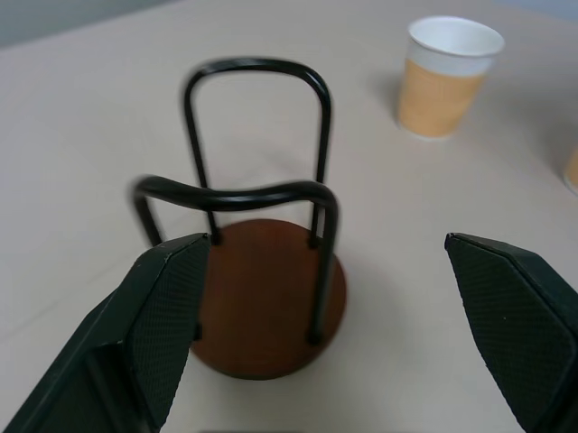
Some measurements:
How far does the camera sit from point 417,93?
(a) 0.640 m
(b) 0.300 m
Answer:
(b) 0.300 m
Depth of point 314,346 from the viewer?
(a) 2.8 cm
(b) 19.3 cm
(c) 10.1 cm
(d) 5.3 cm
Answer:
(b) 19.3 cm
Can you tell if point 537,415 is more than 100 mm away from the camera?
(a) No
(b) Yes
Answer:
(a) No
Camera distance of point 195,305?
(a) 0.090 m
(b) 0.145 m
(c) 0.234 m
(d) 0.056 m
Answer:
(a) 0.090 m
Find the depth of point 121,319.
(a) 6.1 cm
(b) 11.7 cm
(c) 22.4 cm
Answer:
(a) 6.1 cm
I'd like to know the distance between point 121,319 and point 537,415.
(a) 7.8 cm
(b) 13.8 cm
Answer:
(a) 7.8 cm
